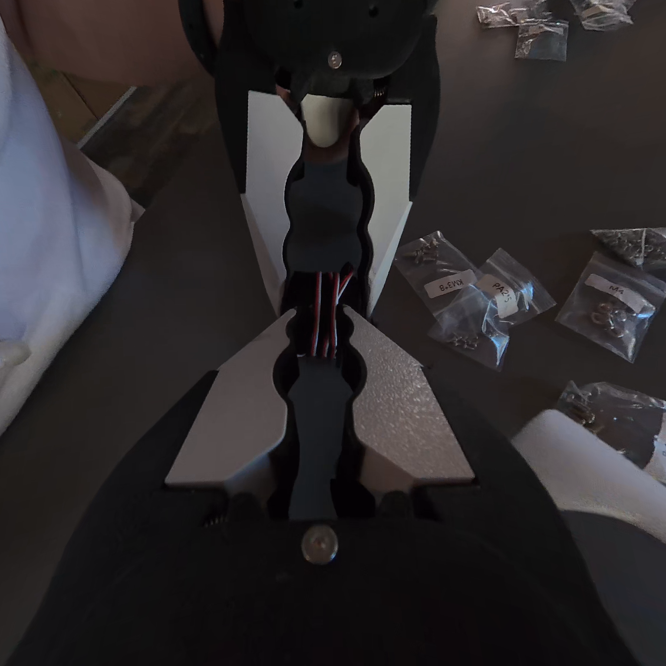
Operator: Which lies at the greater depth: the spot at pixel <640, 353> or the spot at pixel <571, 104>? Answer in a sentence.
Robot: Comparing the spot at pixel <640, 353> with the spot at pixel <571, 104>, the object at greater depth is the spot at pixel <571, 104>.
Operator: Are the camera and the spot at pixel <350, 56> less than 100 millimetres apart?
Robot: No
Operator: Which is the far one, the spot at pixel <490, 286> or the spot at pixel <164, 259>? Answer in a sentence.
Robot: For the spot at pixel <490, 286> versus the spot at pixel <164, 259>, the deeper object is the spot at pixel <164, 259>.
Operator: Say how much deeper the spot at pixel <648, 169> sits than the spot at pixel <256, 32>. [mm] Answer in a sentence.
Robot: Behind the spot at pixel <256, 32>, at a greater camera distance, sits the spot at pixel <648, 169>, by 94 millimetres.
